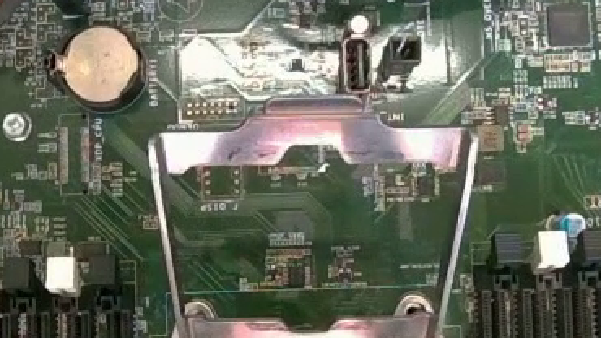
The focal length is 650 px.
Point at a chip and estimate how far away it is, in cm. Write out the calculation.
Location: (566, 17)
Edges: (568, 2), (568, 46)
Span in the image = 46 - 2 = 44 px
True span ≈ 1.2 cm
Distance = focal length × true span / span in the image = 650 × 1.2 / 44 = 17.7 cm
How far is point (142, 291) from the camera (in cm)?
16.6
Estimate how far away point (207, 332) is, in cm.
16.3
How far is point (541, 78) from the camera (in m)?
0.17
